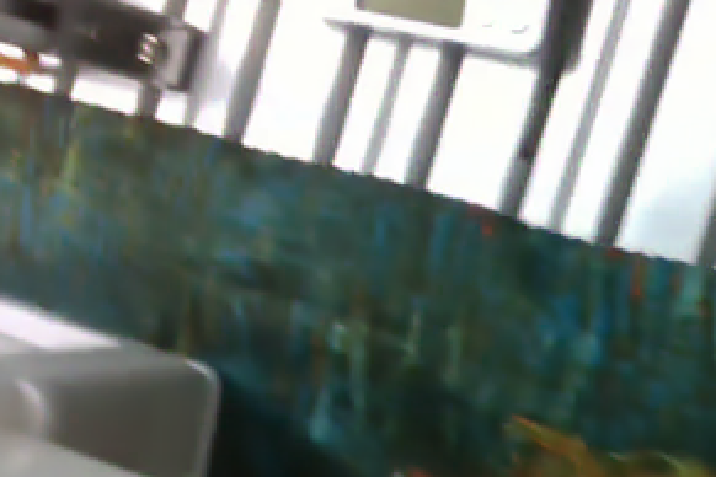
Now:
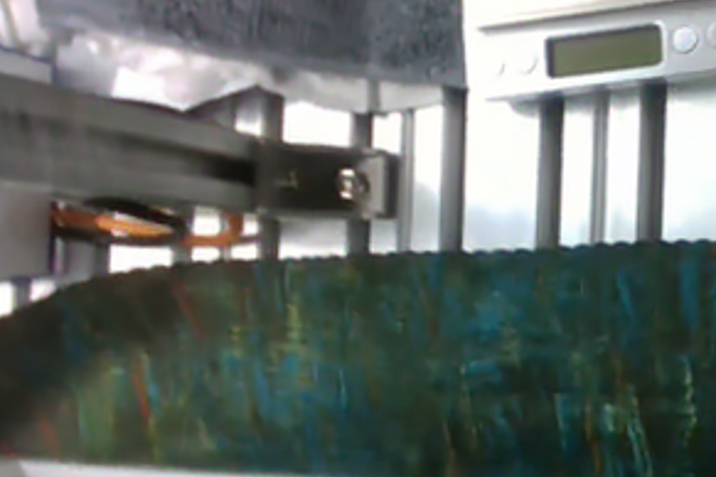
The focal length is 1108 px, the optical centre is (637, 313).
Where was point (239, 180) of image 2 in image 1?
[37, 21]
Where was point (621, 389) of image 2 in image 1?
[354, 313]
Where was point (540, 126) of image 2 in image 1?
[345, 45]
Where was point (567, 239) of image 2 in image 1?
[341, 161]
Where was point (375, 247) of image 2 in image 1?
[161, 115]
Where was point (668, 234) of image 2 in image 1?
[433, 184]
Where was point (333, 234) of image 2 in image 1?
[125, 91]
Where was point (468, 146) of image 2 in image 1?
[272, 45]
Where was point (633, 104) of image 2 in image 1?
[433, 53]
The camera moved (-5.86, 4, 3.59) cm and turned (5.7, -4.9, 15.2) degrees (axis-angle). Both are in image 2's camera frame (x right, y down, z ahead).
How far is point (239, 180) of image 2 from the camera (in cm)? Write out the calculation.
In image 1: (37, 21)
Lens distortion: small
With the camera's turn undone = (37, 21) rotated by (-5.7, 4.9, -15.2) degrees = (123, 290)
Parallax in x = 123 - 239 = -116 px
Pixels from centre = 123 - 637 = -514 px
Depth = (focal length * move right - pixels from centre * move ahead) / parallax = (1108 * (-5.86) - (-514) * 3.59) / (-116) = (-6492.88 - (-1845.26)) / (-116) = -4647.62 / (-116) = 40.1 cm
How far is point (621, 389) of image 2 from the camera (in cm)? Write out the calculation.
In image 1: (354, 313)
Lens distortion: small
With the camera's turn undone = (354, 313) rotated by (-5.7, 4.9, -15.2) degrees = (474, 483)
Parallax in x = 474 - 621 = -147 px
Pixels from centre = 474 - 637 = -163 px
Depth = (focal length * move right - pixels from centre * move ahead) / parallax = (1108 * (-5.86) - (-163) * 3.59) / (-147) = (-6492.88 - (-585.17)) / (-147) = -5907.71 / (-147) = 40.2 cm
